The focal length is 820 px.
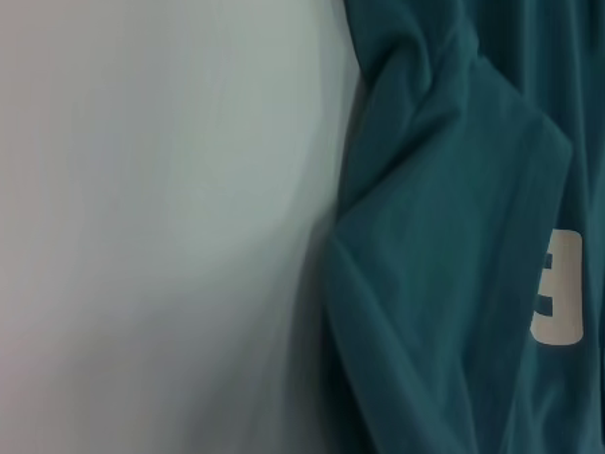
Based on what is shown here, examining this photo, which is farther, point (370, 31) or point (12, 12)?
point (370, 31)

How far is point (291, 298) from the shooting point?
0.767ft

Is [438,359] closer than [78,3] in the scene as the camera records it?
No

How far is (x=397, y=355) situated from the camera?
0.241 metres

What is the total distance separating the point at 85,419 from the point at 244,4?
0.396 feet

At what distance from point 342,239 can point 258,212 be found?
0.100 feet

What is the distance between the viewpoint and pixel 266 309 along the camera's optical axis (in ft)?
0.740

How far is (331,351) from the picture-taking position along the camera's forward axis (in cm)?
24.6

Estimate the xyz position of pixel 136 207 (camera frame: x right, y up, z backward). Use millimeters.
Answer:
(-39, 5, -194)

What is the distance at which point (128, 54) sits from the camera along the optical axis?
0.197 meters

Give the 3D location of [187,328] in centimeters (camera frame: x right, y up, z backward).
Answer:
(-2.8, -2.5, -20.2)

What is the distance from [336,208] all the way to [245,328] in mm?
57

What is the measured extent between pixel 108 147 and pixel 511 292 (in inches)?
6.58

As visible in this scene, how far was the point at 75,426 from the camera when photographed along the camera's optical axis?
0.175 metres

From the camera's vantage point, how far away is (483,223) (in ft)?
0.962

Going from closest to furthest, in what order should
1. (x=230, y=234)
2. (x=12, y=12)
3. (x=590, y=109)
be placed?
(x=12, y=12)
(x=230, y=234)
(x=590, y=109)

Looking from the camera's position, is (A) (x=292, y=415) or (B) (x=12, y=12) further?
(A) (x=292, y=415)

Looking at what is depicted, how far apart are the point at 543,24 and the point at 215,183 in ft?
0.817

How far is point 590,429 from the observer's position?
367 millimetres

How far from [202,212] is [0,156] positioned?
0.056m

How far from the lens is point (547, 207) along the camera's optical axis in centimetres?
30.9

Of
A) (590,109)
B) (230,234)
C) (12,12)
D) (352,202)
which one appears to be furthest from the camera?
(590,109)

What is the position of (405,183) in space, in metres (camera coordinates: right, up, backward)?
(0.033, 0.014, -0.259)
